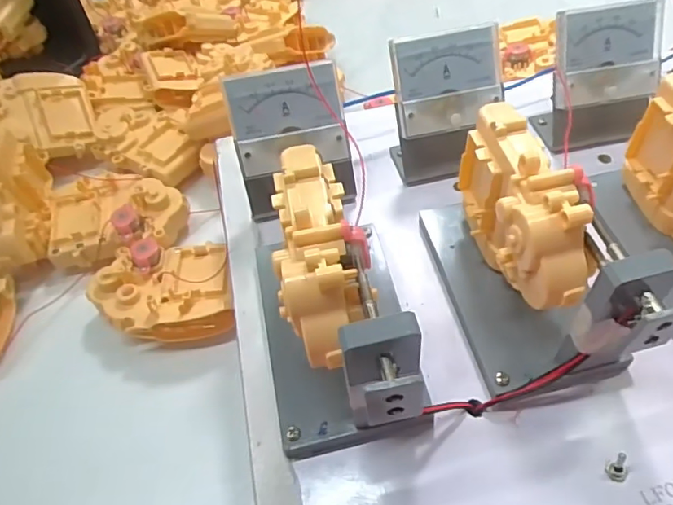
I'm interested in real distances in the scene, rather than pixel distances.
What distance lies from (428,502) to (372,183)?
19.2cm

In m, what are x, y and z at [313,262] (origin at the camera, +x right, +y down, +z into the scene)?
(-0.008, 0.004, 0.199)

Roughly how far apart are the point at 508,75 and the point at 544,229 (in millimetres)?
317

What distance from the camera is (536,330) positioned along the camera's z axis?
0.251 m

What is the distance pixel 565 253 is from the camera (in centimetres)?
20.6

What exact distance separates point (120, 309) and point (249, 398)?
0.133 metres

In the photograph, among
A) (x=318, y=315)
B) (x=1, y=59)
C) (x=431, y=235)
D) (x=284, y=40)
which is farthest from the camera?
(x=1, y=59)

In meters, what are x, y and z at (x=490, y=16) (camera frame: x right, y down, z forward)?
(0.176, -0.265, 0.593)

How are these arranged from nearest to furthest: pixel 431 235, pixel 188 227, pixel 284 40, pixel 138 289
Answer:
pixel 431 235 < pixel 138 289 < pixel 188 227 < pixel 284 40

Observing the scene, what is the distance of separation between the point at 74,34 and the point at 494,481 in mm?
571

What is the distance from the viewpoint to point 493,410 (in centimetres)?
23.8

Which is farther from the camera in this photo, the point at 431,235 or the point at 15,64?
the point at 15,64

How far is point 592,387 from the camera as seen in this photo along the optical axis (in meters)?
0.239

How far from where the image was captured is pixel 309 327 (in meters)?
0.202

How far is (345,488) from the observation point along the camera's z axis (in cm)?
22.3

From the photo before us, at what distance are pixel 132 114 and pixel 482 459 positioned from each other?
397 mm

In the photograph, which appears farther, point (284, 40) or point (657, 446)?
point (284, 40)

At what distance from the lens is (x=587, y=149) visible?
1.121 ft

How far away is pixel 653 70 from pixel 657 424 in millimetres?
216

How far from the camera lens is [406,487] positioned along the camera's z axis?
221mm

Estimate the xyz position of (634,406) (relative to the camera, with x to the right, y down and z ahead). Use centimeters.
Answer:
(13.8, 7.1, 23.2)

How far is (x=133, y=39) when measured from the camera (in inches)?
21.09

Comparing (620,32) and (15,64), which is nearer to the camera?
(620,32)
